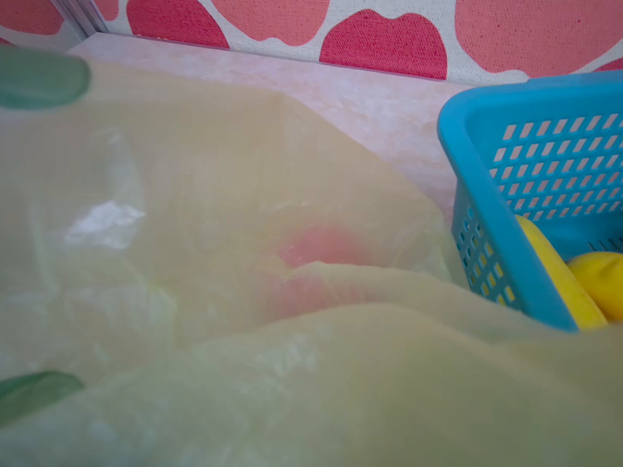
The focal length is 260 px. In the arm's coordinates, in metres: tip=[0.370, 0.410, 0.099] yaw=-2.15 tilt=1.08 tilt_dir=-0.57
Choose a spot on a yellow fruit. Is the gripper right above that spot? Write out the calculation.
Yellow fruit: at (588, 316)
Where the gripper would land: (335, 396)
Offset right in the picture ≈ 0.134 m
Offset up in the picture ≈ 0.030 m
Picture right, in the arm's axes = (cos(yaw), sin(yaw)) = (cos(-2.15), sin(-2.15)) = (-0.547, -0.837)
Picture up, in the arm's axes = (-sin(yaw), cos(yaw)) = (0.837, -0.547)
Move = offset right * picture right + offset up * picture up = 0.134 * (-0.547, -0.837) + 0.030 * (0.837, -0.547) = (-0.048, -0.129) m
Goal = tip + move = (0.370, 0.410) + (-0.048, -0.129) = (0.322, 0.281) m
Length of the move = sqrt((-0.048)^2 + (-0.129)^2) = 0.138 m
Lined up (within 0.02 m)? 0.138 >= 0.02, so no
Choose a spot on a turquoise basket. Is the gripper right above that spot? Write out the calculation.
Turquoise basket: at (570, 151)
Where the gripper would land: (335, 396)
Offset right in the picture ≈ 0.162 m
Offset up in the picture ≈ 0.130 m
Picture right, in the arm's axes = (cos(yaw), sin(yaw)) = (cos(-2.15), sin(-2.15)) = (-0.547, -0.837)
Picture up, in the arm's axes = (-sin(yaw), cos(yaw)) = (0.837, -0.547)
Move = offset right * picture right + offset up * picture up = 0.162 * (-0.547, -0.837) + 0.130 * (0.837, -0.547) = (0.020, -0.207) m
Goal = tip + move = (0.370, 0.410) + (0.020, -0.207) = (0.390, 0.203) m
Length of the move = sqrt(0.020^2 + (-0.207)^2) = 0.208 m
Lined up (within 0.02 m)? 0.208 >= 0.02, so no
